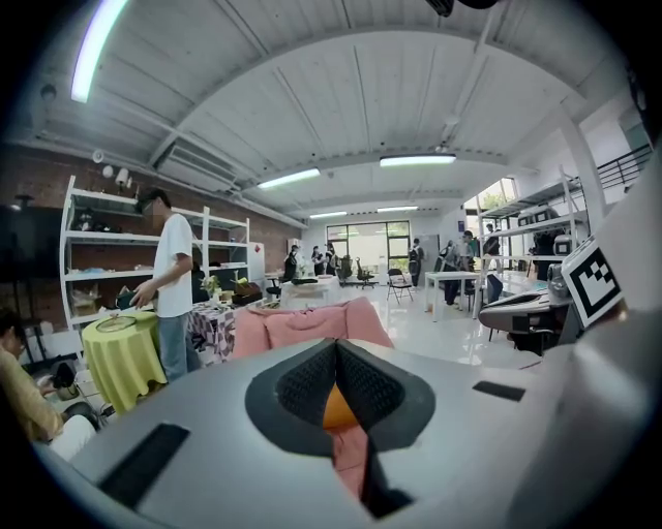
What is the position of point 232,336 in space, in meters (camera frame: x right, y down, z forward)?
(-0.862, 0.646, 1.155)

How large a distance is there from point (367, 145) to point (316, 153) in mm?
866

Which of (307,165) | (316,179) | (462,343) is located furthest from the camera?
(316,179)

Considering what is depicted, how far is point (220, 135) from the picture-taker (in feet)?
5.064

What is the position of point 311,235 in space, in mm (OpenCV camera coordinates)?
(-688, -939, 5367)

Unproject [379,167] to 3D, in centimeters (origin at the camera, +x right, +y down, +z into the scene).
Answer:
(96.4, -192.4, 285.1)

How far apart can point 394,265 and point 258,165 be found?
452.4 cm

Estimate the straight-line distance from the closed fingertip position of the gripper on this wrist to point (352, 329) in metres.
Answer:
0.643

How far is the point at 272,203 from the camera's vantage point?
174.36 inches

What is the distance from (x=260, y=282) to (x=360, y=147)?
10.787ft

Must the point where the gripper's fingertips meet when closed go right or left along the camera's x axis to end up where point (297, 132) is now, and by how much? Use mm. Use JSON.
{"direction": "left", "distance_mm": 489}

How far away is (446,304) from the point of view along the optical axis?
2.883 meters

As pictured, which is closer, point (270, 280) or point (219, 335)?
point (219, 335)

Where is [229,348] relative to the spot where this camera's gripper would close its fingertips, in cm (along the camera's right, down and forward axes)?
(-87.3, 68.1, 97.9)

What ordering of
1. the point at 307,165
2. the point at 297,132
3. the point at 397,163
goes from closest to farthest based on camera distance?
the point at 297,132 < the point at 397,163 < the point at 307,165

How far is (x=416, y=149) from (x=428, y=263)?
376.9 centimetres

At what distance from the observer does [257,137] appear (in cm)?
178.1

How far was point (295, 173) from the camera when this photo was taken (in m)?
2.344

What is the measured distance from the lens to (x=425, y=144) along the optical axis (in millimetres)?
1952

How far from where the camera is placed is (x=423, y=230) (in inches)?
192.82

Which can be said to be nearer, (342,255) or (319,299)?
(319,299)

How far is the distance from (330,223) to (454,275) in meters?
3.931

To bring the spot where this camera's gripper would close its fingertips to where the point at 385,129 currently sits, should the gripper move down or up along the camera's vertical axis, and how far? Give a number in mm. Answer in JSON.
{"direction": "up", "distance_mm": 1925}

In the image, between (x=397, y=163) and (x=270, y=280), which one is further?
(x=270, y=280)

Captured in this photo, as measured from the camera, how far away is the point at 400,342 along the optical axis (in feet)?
5.859

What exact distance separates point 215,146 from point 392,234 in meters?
4.899

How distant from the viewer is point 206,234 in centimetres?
204.5
